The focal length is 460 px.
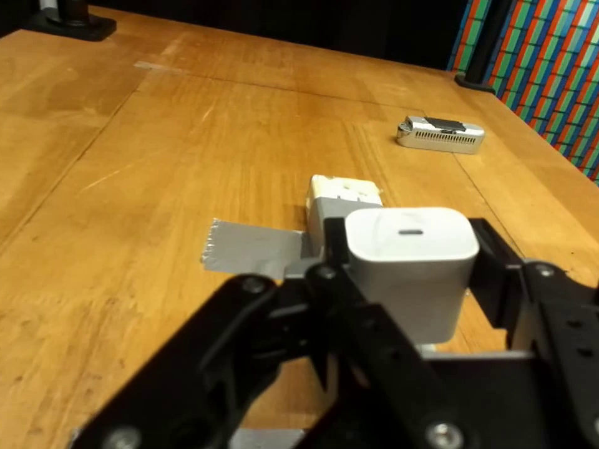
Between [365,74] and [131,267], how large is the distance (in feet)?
1.593

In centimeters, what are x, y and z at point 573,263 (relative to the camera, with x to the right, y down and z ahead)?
(19.3, 2.8, 30.9)

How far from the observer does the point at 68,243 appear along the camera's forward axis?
0.250 meters

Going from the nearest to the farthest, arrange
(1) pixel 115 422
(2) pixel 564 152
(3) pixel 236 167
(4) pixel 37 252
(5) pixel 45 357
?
(1) pixel 115 422 < (5) pixel 45 357 < (4) pixel 37 252 < (3) pixel 236 167 < (2) pixel 564 152

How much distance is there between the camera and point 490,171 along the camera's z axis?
42.1cm

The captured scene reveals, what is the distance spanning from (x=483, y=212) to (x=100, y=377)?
0.288 metres

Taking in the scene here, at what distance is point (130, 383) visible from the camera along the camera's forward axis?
85 mm

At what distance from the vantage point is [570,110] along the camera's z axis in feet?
3.032

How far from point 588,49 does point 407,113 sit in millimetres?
587

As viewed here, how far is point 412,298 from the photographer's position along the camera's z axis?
0.149m

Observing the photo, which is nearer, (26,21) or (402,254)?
(402,254)

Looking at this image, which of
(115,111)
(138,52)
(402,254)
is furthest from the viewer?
(138,52)

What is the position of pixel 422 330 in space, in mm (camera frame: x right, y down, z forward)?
(44, 38, 161)

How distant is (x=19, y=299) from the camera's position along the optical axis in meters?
0.214

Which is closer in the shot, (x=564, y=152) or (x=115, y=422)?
(x=115, y=422)

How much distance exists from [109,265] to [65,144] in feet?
0.464

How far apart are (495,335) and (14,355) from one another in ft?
0.727

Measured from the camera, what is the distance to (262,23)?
69.7 centimetres

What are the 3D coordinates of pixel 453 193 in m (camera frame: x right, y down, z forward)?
(0.127, -0.026, 0.371)

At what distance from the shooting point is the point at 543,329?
9.5 centimetres

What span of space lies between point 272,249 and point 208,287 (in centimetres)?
4.9

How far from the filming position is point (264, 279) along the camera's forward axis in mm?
118

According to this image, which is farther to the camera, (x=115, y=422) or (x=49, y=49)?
(x=49, y=49)
